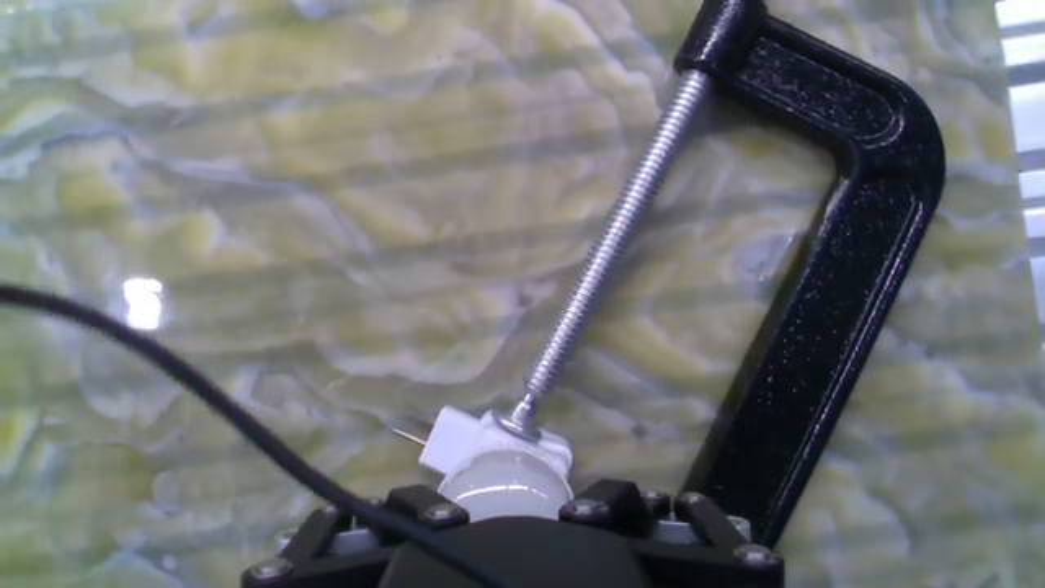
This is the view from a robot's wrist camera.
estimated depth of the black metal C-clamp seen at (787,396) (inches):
12.6
